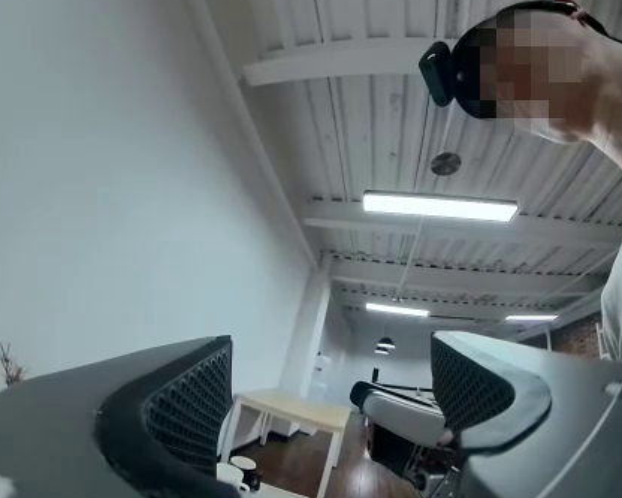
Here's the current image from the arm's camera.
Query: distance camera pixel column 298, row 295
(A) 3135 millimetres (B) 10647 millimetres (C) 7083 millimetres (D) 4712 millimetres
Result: A
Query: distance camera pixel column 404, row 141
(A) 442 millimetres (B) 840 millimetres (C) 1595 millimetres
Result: C
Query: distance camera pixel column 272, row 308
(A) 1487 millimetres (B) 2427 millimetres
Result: B
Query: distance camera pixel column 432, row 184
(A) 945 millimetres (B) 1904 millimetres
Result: B
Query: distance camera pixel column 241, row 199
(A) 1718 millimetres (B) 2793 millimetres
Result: A
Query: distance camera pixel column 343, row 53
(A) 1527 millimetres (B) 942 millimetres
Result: B
